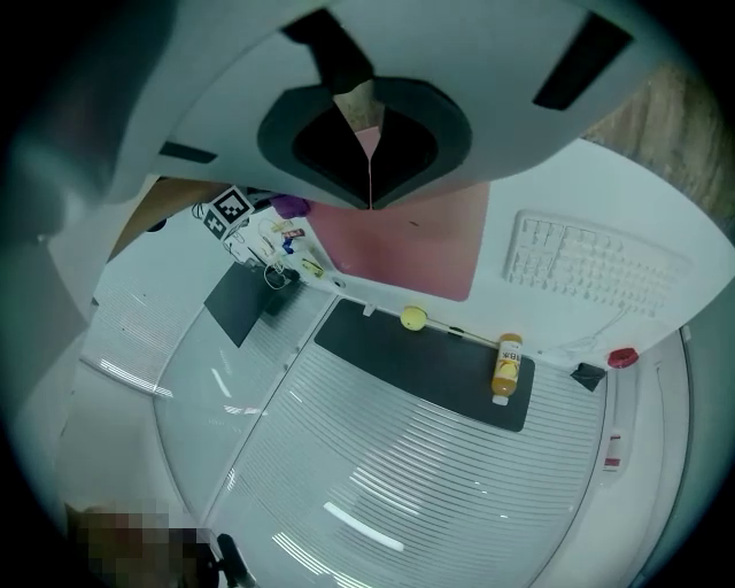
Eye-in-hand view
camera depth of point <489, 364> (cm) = 46.5
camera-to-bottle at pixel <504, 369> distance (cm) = 36.5
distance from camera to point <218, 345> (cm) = 88.2
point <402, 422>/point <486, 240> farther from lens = point <402, 422>
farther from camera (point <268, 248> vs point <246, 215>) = point <268, 248>
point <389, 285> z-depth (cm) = 53.9
